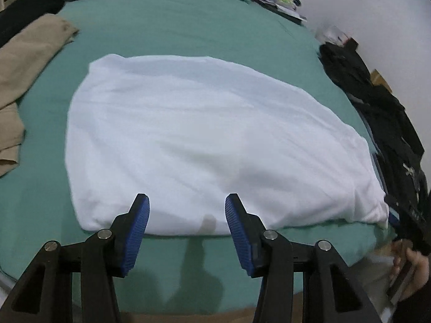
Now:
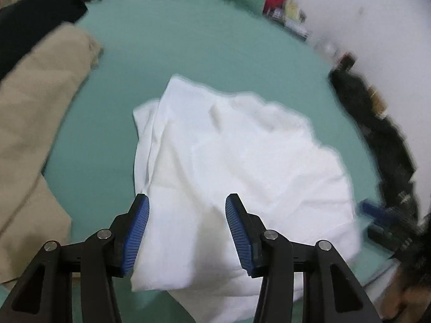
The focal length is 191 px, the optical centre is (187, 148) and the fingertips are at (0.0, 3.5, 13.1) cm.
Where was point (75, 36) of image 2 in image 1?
[53, 20]
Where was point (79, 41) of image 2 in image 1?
[56, 24]
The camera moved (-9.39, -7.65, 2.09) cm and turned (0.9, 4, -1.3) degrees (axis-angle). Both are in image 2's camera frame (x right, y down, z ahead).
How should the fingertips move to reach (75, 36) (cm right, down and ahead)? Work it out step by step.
In image 1: (53, 20)
Lens distortion: too large to triangulate
Depth ≈ 16.1 cm
Right of the camera ≈ -12.6 cm
Down from the camera ≈ -12.5 cm
Offset = (right, down, depth) - fingertips = (-12.6, -12.5, 16.1) - (0.0, 3.5, 13.1) = (-12.6, -16.0, 3.0) cm
Would closing now pinch that exact spot? no
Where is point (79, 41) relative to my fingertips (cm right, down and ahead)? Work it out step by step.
In image 1: (56, 24)
Lens distortion: too large to triangulate
Depth ≈ 16.5 cm
Right of the camera ≈ -12.1 cm
Down from the camera ≈ -11.9 cm
Offset = (right, down, depth) - fingertips = (-12.1, -11.9, 16.5) - (0.0, 3.5, 13.1) = (-12.1, -15.4, 3.4) cm
Would closing now pinch that exact spot? no
